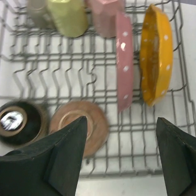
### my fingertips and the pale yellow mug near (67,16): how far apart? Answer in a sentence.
It's 0.336 m.

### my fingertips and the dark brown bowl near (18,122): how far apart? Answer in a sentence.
It's 0.280 m.

